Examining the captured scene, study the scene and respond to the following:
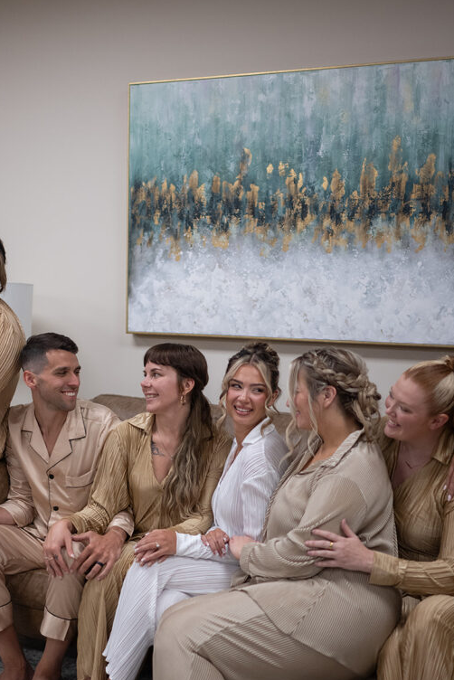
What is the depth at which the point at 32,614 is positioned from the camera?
2.96m

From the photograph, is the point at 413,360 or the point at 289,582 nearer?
the point at 289,582

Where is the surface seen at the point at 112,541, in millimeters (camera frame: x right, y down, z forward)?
(-379, 667, 2719)

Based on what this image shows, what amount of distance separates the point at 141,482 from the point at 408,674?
1.15 meters

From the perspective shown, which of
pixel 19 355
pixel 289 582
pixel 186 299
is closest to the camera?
pixel 289 582

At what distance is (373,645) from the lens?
2.19 metres

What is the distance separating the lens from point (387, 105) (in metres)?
3.46

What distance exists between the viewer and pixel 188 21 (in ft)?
12.6

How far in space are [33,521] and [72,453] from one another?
330 mm

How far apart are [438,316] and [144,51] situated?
1.84 metres

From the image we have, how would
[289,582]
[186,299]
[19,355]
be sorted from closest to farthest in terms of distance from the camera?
[289,582] < [19,355] < [186,299]

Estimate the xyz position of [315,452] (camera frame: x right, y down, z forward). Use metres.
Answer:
(0.26, 0.33, 2.42)

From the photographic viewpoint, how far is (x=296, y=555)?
220 centimetres

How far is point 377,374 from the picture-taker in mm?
3543

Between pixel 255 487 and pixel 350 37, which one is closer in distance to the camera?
pixel 255 487

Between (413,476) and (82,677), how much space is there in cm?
122

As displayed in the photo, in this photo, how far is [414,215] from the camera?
3.42 metres

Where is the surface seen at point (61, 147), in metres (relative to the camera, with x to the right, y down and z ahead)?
(-0.81, -0.93, 4.11)

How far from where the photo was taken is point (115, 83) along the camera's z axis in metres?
4.00

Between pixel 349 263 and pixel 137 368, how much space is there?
1147mm

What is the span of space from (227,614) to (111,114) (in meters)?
2.65

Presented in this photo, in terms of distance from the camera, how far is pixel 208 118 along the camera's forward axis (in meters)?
3.78
